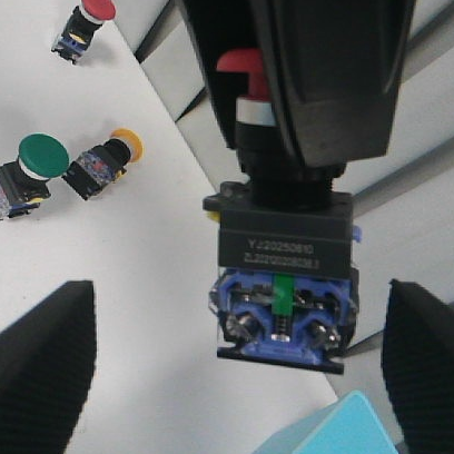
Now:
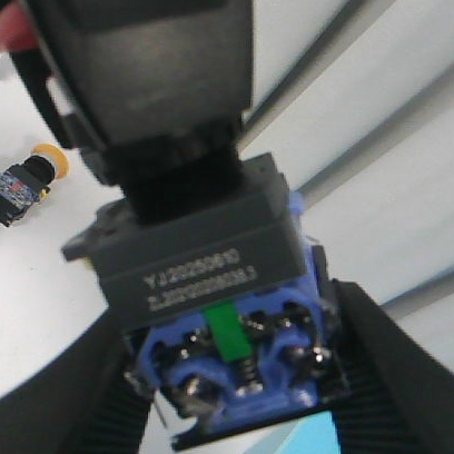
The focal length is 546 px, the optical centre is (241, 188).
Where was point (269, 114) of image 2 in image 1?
hidden
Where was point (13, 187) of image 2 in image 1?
[96, 165]
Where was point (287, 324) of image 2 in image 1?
moved
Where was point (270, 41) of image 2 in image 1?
hidden
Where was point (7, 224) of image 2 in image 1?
[85, 198]
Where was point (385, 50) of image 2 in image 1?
out of view
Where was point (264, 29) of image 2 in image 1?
hidden
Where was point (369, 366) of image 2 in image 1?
on the gripper
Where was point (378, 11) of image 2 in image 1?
[452, 41]
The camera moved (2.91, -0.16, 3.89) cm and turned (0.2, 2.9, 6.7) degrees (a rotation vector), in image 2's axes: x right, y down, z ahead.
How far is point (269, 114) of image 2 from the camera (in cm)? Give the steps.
Match in image 1: hidden, so can't triangulate
Depth by eye: about 51.5 cm
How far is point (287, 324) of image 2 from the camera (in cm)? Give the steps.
Match in image 1: it moved, so can't triangulate
Depth by eye: about 9.0 cm
